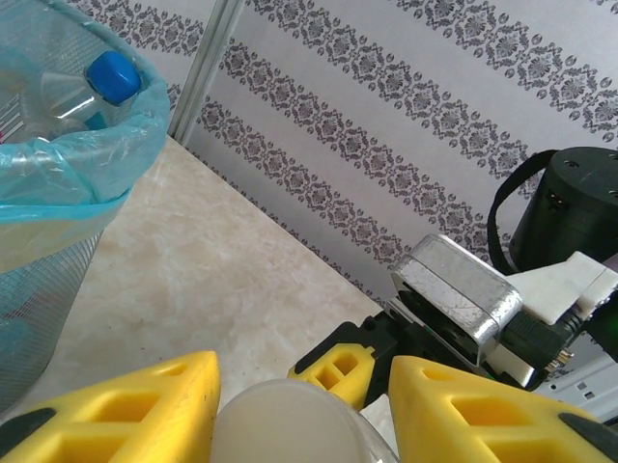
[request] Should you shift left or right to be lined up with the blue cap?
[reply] left
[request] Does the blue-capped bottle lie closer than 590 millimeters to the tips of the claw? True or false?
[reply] true
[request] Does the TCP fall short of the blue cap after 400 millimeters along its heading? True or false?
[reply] false
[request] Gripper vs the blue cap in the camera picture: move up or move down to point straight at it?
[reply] up
